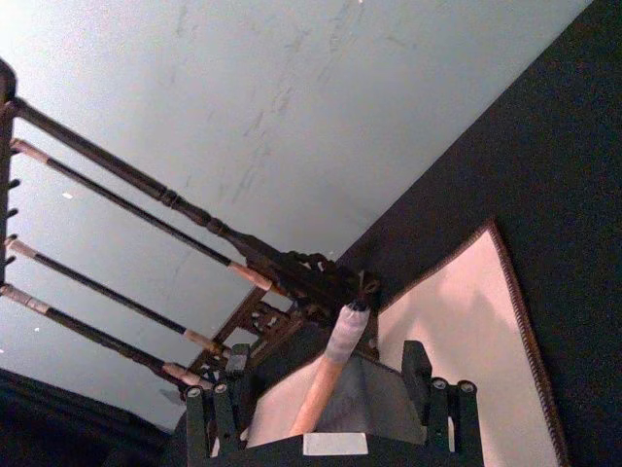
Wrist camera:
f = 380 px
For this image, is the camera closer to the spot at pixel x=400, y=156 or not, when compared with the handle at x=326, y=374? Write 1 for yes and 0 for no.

0

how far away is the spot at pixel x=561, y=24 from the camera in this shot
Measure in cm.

It's about 31.4 cm away.

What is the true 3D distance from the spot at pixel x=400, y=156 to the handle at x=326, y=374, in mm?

It's about 275 mm.

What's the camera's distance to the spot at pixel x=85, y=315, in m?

The camera is 0.733 m from the spot at pixel x=85, y=315.

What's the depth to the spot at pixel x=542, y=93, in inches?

Maybe 11.5 in.

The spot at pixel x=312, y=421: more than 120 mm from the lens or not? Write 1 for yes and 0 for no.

1

